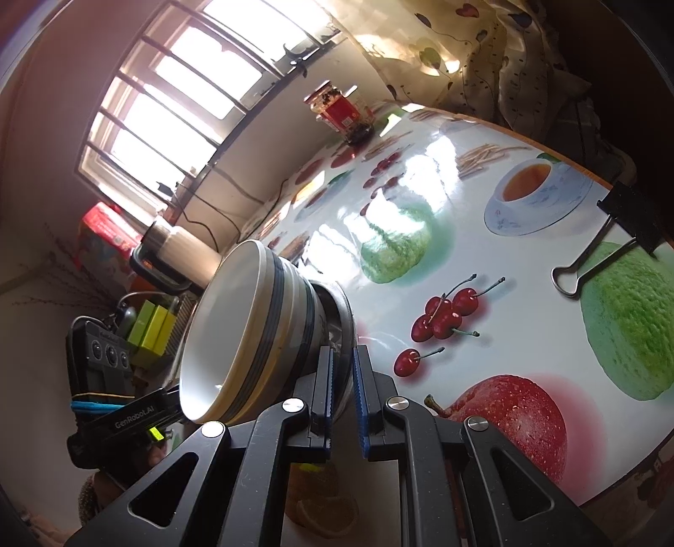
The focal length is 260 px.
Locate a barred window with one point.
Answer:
(177, 105)

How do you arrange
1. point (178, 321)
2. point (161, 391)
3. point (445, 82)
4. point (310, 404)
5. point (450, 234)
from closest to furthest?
point (310, 404), point (161, 391), point (450, 234), point (445, 82), point (178, 321)

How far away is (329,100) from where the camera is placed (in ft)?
1.219

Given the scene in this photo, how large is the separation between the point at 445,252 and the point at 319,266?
15.3 cm

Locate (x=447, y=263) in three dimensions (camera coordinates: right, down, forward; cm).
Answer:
(7.8, -1.6, 16.9)

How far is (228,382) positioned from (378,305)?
0.130 meters

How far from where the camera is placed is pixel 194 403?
0.125 metres

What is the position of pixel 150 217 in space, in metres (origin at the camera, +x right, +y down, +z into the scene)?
(-0.740, -0.271, 0.807)

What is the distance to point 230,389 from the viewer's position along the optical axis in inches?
3.73

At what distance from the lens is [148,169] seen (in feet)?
2.137

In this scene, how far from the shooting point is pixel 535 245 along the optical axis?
123mm

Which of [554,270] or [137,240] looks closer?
[554,270]

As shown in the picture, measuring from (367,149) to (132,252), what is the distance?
1.859ft

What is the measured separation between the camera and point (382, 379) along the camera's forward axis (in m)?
0.095

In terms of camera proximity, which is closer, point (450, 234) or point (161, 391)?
point (161, 391)

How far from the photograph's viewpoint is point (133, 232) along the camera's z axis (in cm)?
71.8

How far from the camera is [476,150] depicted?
0.200 m

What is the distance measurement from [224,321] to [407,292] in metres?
0.135
